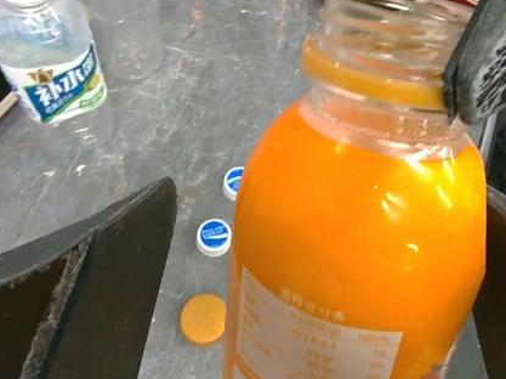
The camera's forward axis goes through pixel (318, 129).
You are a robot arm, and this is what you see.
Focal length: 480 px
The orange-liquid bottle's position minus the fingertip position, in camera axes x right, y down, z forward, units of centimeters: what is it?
(0.9, 0.4, -6.3)
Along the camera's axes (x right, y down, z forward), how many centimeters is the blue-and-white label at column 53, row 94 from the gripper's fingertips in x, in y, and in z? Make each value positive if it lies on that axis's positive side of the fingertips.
(-19.9, -4.5, 20.8)
